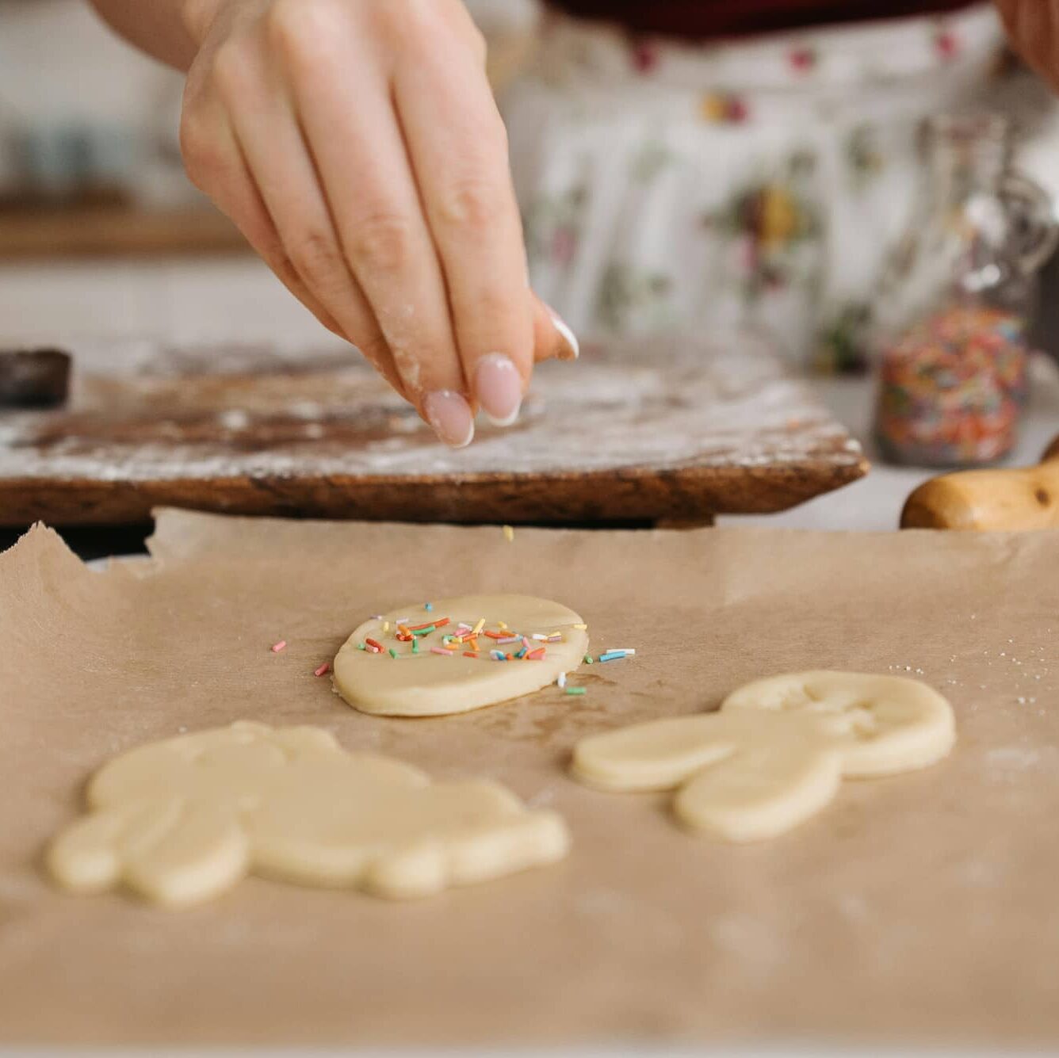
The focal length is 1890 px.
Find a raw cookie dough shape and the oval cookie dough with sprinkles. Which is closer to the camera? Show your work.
Raw cookie dough shape: at (289, 819), depth ≈ 30.8 cm
Oval cookie dough with sprinkles: at (459, 655), depth ≈ 36.9 cm
Comparison: 30.8 < 36.9
Answer: raw cookie dough shape
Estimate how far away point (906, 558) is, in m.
0.409
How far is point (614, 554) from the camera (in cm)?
42.1
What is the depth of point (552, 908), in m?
0.290
